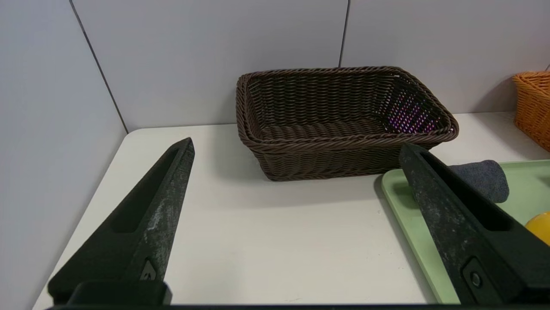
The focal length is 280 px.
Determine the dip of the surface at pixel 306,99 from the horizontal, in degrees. 81
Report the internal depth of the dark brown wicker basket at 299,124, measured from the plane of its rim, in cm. 9.1
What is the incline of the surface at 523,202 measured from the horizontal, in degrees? 0
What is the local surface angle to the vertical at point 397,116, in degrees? 15
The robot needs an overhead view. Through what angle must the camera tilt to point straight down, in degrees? 49
